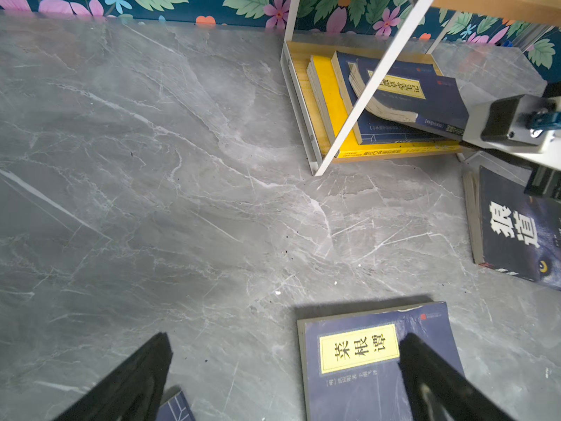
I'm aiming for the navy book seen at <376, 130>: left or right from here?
right
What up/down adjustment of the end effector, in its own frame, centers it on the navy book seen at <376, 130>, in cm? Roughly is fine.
up 4
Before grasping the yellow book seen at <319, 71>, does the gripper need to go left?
no
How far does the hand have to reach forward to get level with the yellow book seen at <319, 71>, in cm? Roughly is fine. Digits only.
30
